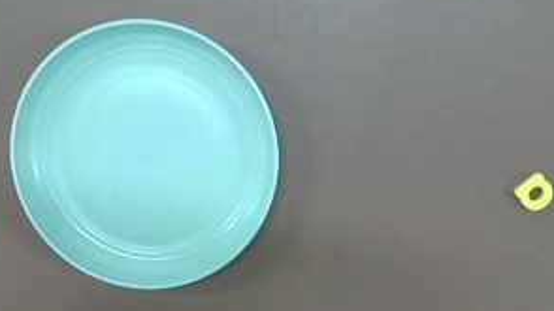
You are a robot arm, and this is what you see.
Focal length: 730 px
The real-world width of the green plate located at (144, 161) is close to 19.5 cm.
